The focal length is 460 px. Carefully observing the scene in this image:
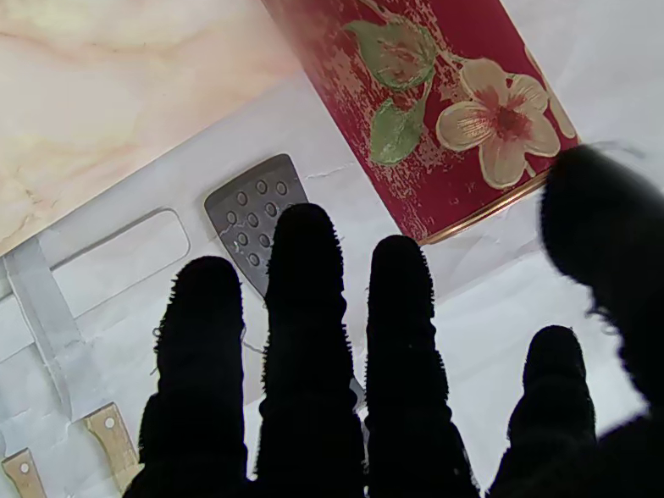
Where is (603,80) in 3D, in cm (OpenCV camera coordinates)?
(21.5, -13.4, 34.4)

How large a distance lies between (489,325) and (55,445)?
0.346 metres

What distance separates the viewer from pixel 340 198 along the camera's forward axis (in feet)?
1.193

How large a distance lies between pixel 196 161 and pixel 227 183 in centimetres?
3.1

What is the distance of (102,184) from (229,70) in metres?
0.139

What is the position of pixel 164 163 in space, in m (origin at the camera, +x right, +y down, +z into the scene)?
(-0.130, -0.067, 0.381)

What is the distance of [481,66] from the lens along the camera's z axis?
0.173 metres

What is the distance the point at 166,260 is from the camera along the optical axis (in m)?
0.380

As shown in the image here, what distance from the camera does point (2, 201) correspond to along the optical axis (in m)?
0.330

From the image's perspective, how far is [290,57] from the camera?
1.131 feet

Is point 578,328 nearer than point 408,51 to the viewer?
No

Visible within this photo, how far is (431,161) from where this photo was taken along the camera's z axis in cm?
18.3

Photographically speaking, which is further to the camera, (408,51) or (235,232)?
(235,232)

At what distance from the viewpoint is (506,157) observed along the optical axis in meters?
0.173

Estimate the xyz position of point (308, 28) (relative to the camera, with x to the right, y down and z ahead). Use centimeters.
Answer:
(-0.9, -9.6, 20.4)

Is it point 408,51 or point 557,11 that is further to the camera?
point 557,11

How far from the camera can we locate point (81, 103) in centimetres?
27.7

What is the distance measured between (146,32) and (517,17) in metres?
0.278

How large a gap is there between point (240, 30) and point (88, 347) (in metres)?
0.266

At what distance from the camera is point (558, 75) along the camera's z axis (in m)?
0.349

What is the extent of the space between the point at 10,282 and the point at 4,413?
10.2 cm
